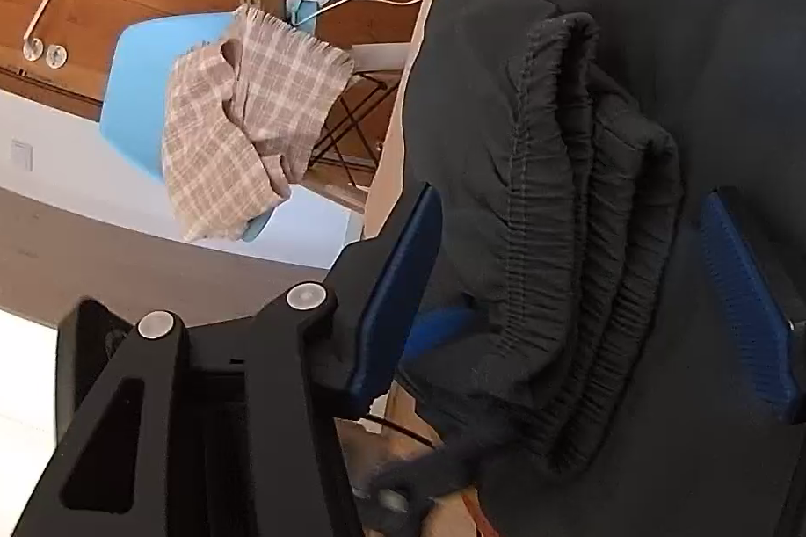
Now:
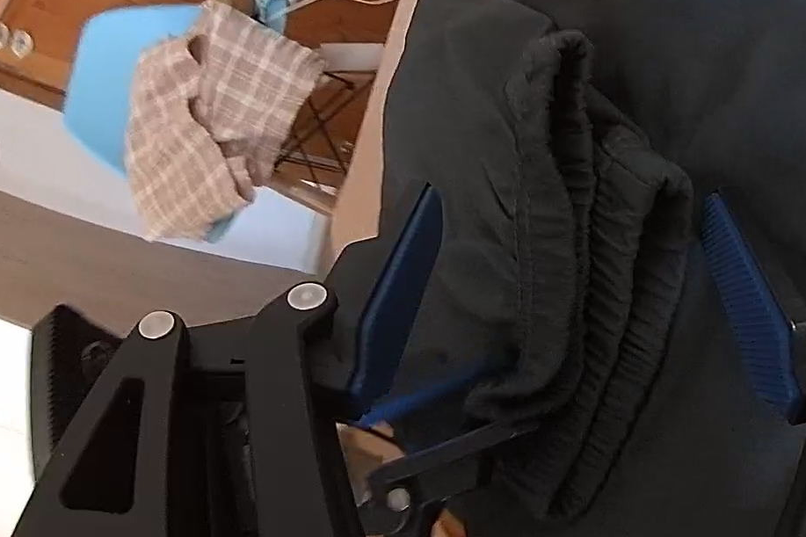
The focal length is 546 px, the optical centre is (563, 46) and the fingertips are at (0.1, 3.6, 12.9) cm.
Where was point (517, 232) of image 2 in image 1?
[511, 197]
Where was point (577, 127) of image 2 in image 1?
[577, 103]
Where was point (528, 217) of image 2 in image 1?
[524, 183]
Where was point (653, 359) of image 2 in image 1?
[645, 312]
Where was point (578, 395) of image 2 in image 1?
[575, 353]
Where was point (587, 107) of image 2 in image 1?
[588, 84]
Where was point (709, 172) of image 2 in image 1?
[694, 134]
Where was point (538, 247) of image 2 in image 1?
[533, 210]
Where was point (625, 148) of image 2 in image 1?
[615, 116]
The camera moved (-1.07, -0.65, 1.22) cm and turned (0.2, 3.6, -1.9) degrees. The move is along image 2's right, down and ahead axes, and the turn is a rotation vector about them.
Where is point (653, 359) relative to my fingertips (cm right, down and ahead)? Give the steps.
In image 1: (645, 312)
Lens distortion: large, but it mostly cancels out here
With the camera's turn undone = (645, 312) rotated by (-0.2, -3.6, 1.9) degrees = (601, 315)
Disparity in x = 601 - 653 = -52 px
Pixels from centre = 601 - 563 = 38 px
Depth = (focal length * move right - pixels from centre * move ahead) / disparity = (546 * (-1.07) - 38 * 1.22) / (-52) = (-584.22 - 46.36) / (-52) = -630.58 / (-52) = 12.1 cm
Right of the camera ~ 2.3 cm
Down from the camera ~ 8.0 cm
From the fingertips = (right, down, depth) - fingertips = (2.3, 8.0, 12.1) - (0.1, 3.6, 12.9) = (2.2, 4.4, -0.8) cm
Is that point where the fingertips would close? no
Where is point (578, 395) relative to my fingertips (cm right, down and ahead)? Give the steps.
In image 1: (575, 353)
Lens distortion: large, but it mostly cancels out here
With the camera's turn undone = (575, 353) rotated by (-0.2, -3.6, 1.9) degrees = (530, 356)
Disparity in x = 530 - 578 = -48 px
Pixels from centre = 530 - 563 = -33 px
Depth = (focal length * move right - pixels from centre * move ahead) / disparity = (546 * (-1.07) - (-33) * 1.22) / (-48) = (-584.22 - (-40.26)) / (-48) = -543.96 / (-48) = 11.3 cm
Right of the camera ~ 0.4 cm
Down from the camera ~ 8.5 cm
From the fingertips = (right, down, depth) - fingertips = (0.4, 8.5, 11.3) - (0.1, 3.6, 12.9) = (0.3, 4.9, -1.6) cm
Is that point where the fingertips would close? no
